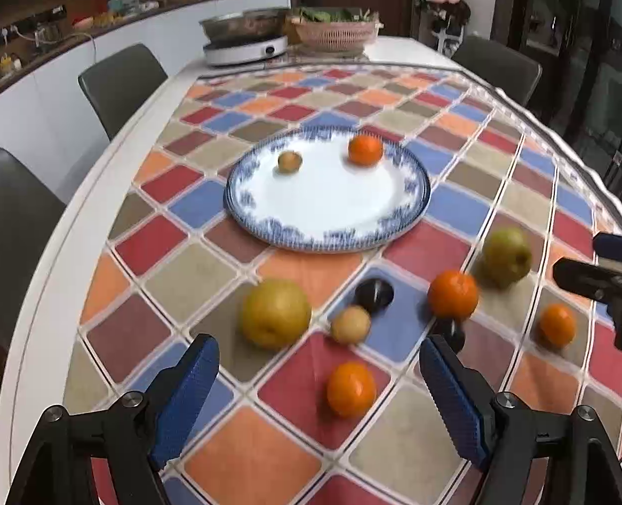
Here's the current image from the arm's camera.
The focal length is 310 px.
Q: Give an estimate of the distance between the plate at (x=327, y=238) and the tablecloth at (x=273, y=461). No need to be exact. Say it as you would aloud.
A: One hundred eighty-five millimetres
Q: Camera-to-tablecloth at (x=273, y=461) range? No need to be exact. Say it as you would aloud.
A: One hundred sixty-one millimetres
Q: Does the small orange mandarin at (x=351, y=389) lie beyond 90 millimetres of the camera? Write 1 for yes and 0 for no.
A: 1
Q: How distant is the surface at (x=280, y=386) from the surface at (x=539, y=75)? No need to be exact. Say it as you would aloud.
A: Eight hundred ninety-one millimetres
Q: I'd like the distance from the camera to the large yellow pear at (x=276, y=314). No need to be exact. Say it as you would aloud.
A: One hundred eighty-six millimetres
